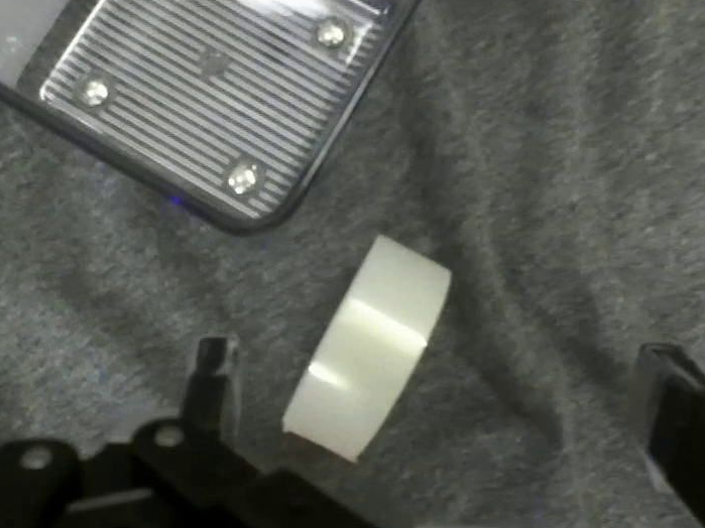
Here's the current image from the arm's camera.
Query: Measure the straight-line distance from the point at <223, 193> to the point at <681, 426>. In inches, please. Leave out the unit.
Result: 5.0
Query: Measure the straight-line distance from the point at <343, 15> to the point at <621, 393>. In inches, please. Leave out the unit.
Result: 5.3
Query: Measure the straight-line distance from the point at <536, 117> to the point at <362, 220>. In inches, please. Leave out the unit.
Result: 2.3
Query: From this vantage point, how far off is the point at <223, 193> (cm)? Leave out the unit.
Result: 20.8
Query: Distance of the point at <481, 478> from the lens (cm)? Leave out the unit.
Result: 20.7
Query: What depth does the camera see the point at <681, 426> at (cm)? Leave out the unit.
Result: 14.6
